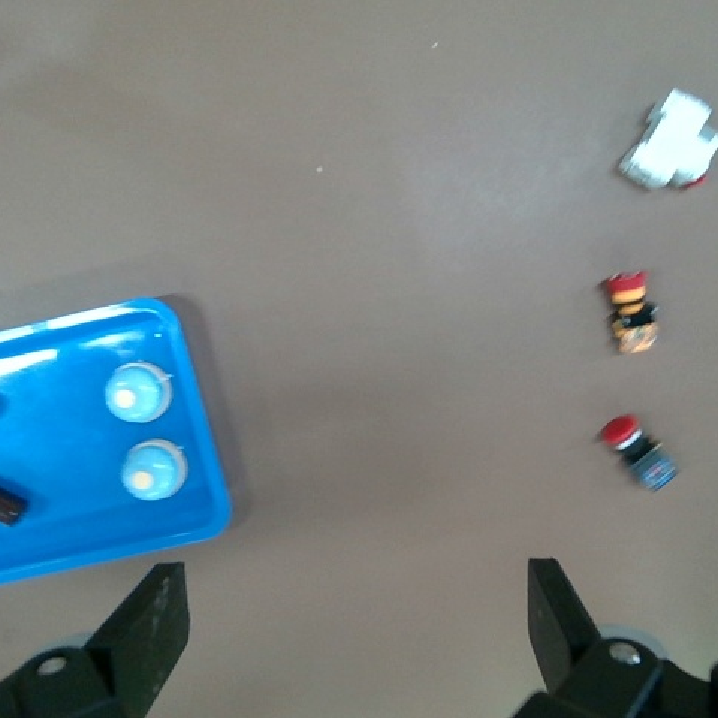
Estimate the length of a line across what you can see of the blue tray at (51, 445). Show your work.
Physical size ≈ 26.0 cm
Edge pixels: (31, 325), (87, 564)
Size in the image = √((87 - 31)² + (564 - 325)²) = 245 px
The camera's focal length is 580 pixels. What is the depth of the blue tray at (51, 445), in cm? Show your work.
Depth = focal length × physical size / size in the image = 580 × 26.0 / 245 = 61.6 cm
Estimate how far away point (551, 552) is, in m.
0.640
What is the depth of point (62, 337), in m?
0.611
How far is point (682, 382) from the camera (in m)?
0.611
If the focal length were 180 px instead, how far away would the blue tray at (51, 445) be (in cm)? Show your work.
Depth = focal length × physical size / size in the image = 180 × 26.0 / 245 = 19.1 cm
